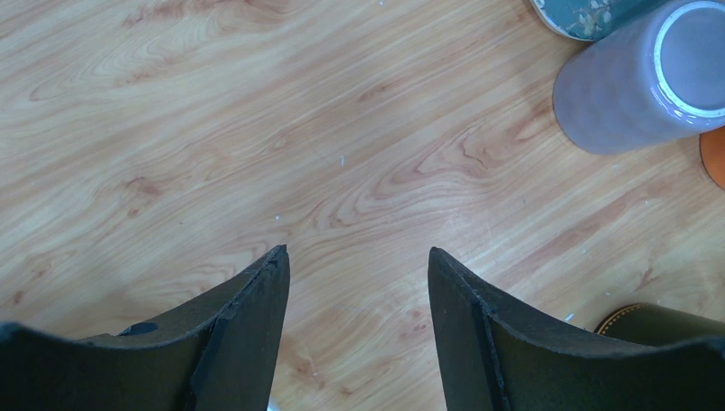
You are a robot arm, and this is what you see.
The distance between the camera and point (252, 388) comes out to 9.7 cm.
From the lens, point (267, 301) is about 11.0 cm away.
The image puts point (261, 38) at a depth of 29.1 cm.
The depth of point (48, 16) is 27.5 cm.
